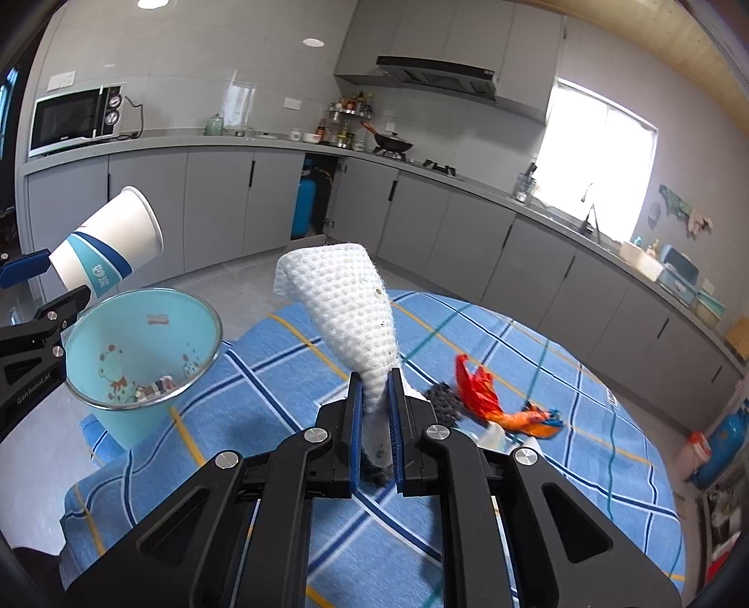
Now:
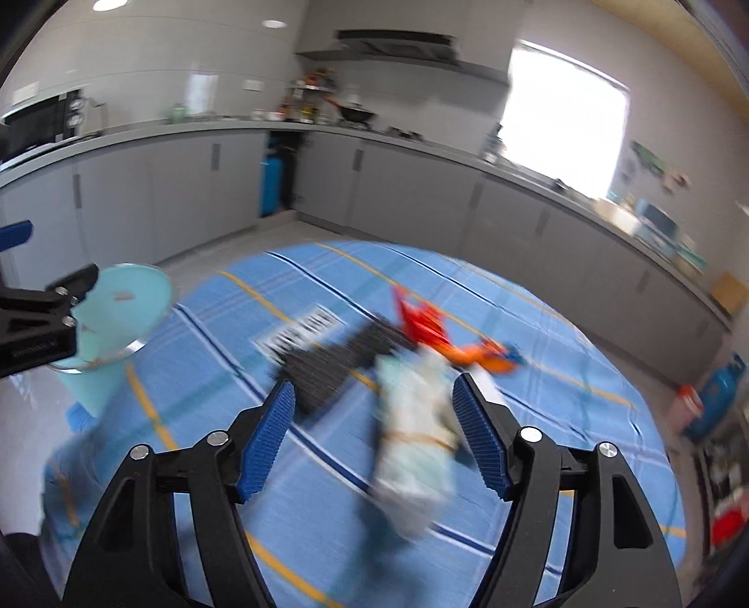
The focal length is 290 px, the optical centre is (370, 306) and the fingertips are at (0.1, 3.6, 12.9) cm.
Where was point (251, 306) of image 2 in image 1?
[308, 359]
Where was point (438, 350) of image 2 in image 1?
[492, 416]
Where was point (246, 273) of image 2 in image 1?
[300, 321]
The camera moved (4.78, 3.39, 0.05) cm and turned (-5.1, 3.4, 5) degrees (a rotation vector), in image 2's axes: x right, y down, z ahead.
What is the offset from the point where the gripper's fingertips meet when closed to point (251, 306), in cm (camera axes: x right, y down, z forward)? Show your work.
In image 1: (308, 359)
Lens distortion: too large to triangulate
Estimated depth ≈ 28.2 cm
Right of the camera ≈ -12.3 cm
Down from the camera ≈ 0.0 cm
Offset = (right, down, depth) - fingertips = (-12.3, 0.0, 28.2) - (0.1, 3.6, 12.9) = (-12.4, -3.6, 15.3) cm
Would closing now pinch that exact spot? no
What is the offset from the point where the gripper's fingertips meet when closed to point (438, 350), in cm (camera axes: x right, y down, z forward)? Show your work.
In image 1: (492, 416)
Lens distortion: too large to triangulate
Estimated depth ≈ 27.8 cm
Right of the camera ≈ 6.7 cm
Down from the camera ≈ 4.3 cm
Offset = (right, down, depth) - fingertips = (6.7, 4.3, 27.8) - (0.1, 3.6, 12.9) = (6.6, 0.7, 14.9) cm
Would closing now pinch that exact spot? no
